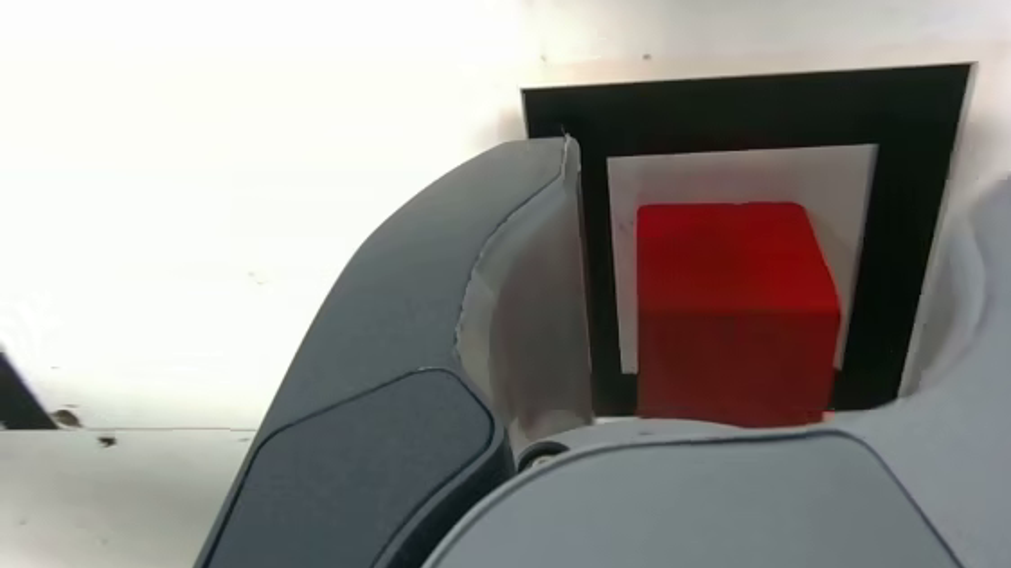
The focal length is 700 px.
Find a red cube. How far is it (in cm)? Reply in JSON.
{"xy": [738, 315], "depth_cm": 14.1}
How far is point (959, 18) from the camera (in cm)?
14.4
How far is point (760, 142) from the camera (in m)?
0.161
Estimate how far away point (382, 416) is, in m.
0.074
